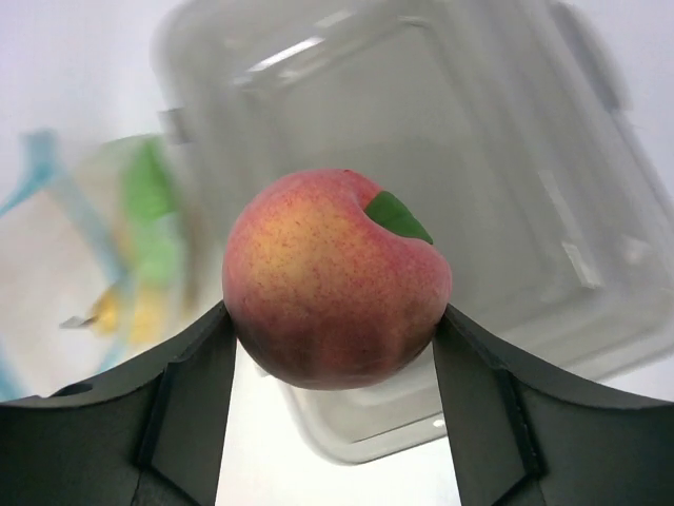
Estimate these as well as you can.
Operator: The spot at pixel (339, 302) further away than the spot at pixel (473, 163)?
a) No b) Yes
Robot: a) No
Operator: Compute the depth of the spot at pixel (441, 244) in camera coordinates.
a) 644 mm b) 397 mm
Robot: b) 397 mm
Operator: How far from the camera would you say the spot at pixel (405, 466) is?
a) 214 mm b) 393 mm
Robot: b) 393 mm
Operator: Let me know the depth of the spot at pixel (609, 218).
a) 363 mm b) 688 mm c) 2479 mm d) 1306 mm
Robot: a) 363 mm
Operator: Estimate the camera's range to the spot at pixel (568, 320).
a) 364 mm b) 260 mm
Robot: a) 364 mm
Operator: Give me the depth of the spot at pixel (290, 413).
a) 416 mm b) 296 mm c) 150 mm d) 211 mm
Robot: a) 416 mm
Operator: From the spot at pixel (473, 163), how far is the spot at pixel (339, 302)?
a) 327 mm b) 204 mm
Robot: a) 327 mm
